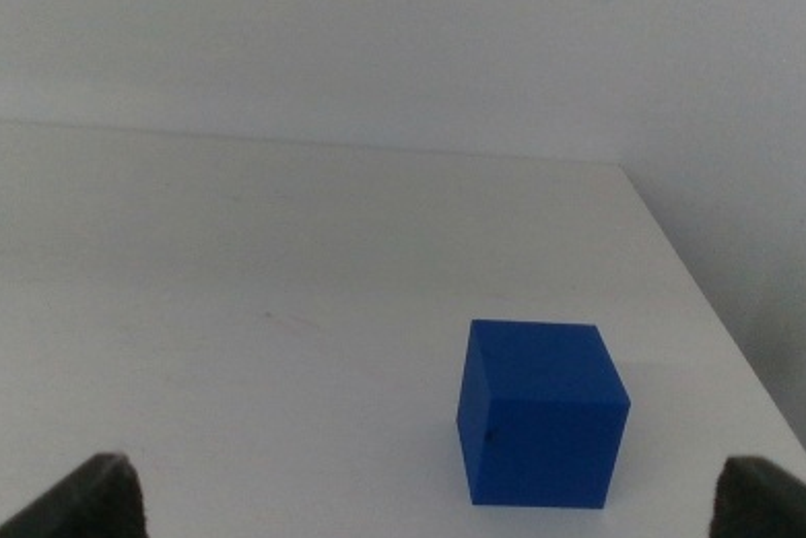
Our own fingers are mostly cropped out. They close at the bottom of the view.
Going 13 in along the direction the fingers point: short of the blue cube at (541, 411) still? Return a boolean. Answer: False
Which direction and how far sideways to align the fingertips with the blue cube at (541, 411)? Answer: Right by 49 mm.
